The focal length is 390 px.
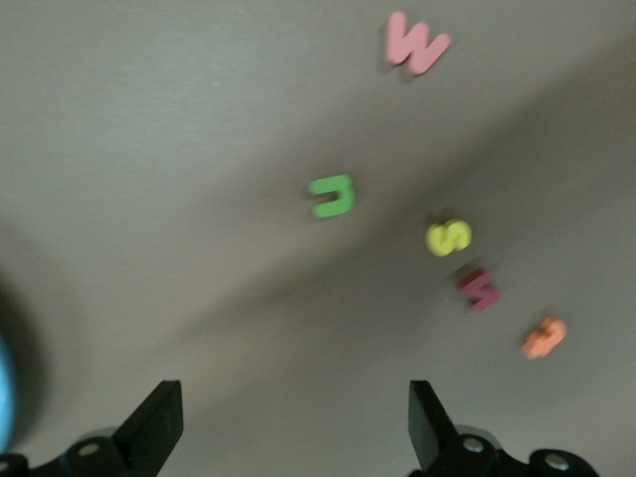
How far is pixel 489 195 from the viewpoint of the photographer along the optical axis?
0.246m

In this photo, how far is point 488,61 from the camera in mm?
222

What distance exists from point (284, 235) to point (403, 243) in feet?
0.252

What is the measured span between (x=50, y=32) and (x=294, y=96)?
12.8 cm

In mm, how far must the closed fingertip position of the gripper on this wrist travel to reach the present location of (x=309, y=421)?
136

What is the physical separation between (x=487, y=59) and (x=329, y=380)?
0.229 metres

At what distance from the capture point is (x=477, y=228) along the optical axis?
9.90 inches

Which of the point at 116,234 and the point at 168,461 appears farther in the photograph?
the point at 168,461

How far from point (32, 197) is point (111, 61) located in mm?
90

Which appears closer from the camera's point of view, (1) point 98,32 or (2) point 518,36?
(1) point 98,32

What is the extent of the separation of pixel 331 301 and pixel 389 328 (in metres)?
0.046

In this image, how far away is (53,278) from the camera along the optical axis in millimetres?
231

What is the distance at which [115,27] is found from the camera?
19.8 cm

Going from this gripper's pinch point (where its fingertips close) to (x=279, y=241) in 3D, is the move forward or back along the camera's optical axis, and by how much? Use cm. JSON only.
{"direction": "forward", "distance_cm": 7.6}

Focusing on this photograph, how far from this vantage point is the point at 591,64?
8.99 inches

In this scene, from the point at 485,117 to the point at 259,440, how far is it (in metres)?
0.269

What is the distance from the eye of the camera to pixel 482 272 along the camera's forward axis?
0.257 metres

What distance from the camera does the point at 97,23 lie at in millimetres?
197

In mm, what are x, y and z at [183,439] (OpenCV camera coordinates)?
(-99, 141, 274)

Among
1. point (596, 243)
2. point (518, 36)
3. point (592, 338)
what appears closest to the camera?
point (518, 36)

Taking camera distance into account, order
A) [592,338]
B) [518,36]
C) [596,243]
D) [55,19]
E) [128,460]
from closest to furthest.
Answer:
[128,460]
[55,19]
[518,36]
[596,243]
[592,338]

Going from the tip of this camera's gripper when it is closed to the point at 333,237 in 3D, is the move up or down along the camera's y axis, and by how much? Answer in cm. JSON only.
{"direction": "up", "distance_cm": 6.6}

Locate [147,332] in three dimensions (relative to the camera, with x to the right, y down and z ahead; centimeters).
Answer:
(-11.2, 5.8, 24.8)

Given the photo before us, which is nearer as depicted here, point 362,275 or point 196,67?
point 196,67

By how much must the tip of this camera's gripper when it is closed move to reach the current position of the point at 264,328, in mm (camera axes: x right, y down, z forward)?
(-27, -5, 92)

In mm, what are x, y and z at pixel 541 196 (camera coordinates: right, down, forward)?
(144, -30, 250)

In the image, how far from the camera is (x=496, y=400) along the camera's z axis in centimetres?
29.4
